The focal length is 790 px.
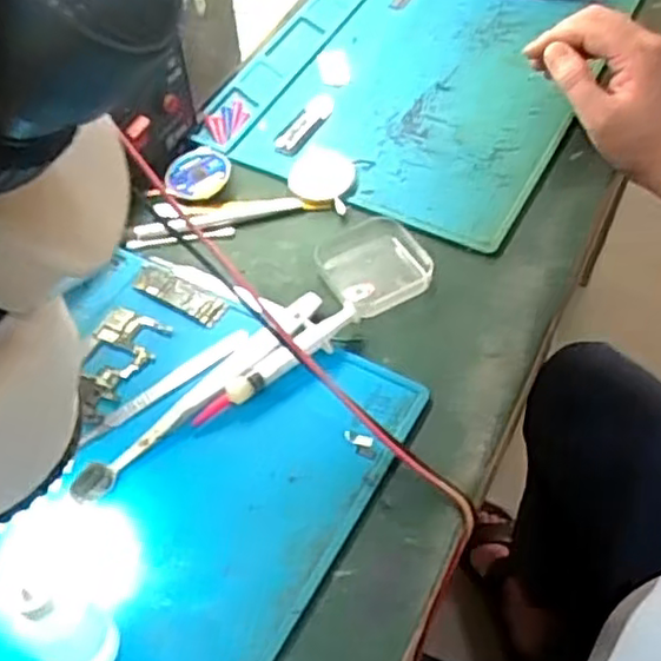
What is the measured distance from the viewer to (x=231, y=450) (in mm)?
435

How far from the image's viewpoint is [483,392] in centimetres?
45.4

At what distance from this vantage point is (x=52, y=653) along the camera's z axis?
1.149ft

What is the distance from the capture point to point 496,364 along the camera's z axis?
464 millimetres

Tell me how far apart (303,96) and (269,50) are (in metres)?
0.060

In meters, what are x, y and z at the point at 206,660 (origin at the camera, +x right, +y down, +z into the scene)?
(-0.060, 0.159, 0.373)

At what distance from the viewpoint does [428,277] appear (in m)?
0.491

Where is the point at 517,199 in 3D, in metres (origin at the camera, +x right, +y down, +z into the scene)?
(0.126, -0.087, 0.537)

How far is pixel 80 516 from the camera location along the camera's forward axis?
40.8 cm

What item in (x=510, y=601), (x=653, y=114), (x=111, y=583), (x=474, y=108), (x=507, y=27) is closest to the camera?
(x=111, y=583)

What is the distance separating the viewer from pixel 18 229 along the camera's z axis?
19.4 cm

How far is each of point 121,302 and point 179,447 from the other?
113 mm

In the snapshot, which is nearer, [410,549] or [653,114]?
[410,549]

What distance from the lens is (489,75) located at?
2.016 ft

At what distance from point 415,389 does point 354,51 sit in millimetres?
316

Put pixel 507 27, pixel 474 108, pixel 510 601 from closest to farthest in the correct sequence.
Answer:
pixel 474 108, pixel 507 27, pixel 510 601

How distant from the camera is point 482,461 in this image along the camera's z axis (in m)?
0.429

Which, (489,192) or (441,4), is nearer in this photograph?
(489,192)

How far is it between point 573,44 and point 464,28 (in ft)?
0.474

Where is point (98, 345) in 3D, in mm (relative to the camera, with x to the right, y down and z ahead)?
(-140, 10, 478)

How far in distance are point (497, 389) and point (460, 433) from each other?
0.036m

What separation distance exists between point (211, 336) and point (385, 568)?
175mm

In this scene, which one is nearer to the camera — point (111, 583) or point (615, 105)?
point (111, 583)
